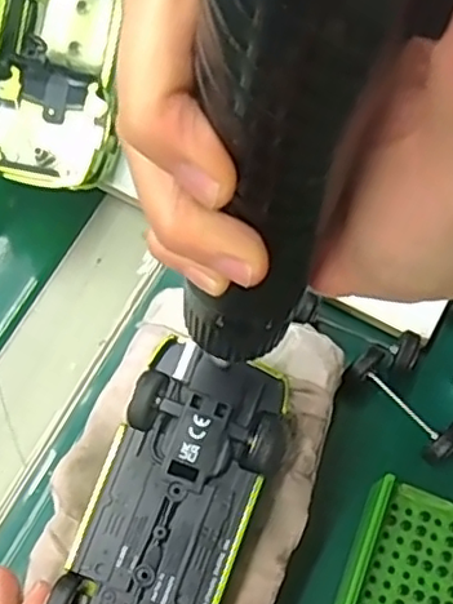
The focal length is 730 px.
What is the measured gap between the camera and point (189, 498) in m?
0.238

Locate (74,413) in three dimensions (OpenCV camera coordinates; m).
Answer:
(-0.065, 0.048, 0.304)

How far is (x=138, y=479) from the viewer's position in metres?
0.240

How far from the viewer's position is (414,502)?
0.282m

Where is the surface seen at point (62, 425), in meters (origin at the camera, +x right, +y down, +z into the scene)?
(-0.070, 0.053, 0.302)

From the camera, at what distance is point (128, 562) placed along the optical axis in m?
0.230

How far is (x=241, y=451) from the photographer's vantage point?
249mm

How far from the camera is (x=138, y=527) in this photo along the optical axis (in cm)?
23.5

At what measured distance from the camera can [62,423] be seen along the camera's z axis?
0.302 meters

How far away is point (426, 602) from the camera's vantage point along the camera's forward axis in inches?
10.46

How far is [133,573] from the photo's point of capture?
0.749 ft
